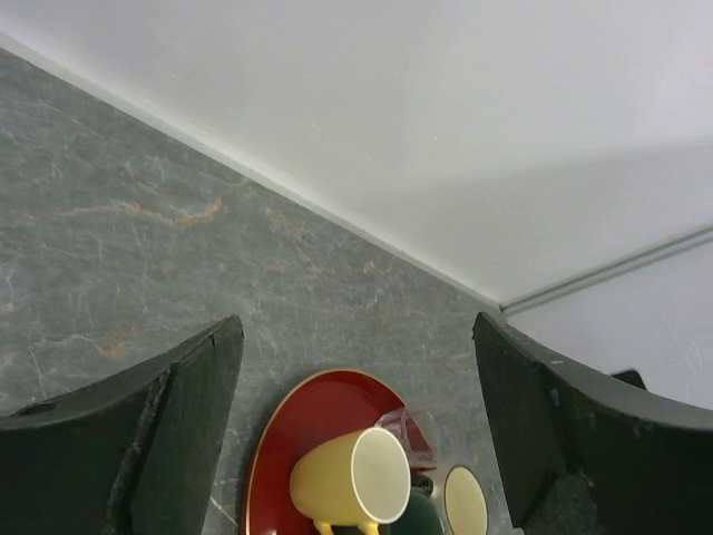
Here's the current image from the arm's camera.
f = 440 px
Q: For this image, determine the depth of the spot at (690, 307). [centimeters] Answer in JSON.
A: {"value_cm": 84.2}
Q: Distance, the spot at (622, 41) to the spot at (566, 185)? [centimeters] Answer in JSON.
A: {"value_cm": 25.3}
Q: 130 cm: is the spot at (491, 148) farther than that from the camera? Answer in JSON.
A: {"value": false}
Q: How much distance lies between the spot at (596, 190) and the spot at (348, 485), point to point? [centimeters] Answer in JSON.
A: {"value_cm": 63.2}
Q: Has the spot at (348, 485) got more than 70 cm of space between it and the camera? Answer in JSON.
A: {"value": false}
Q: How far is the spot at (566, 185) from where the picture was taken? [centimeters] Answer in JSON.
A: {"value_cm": 71.8}
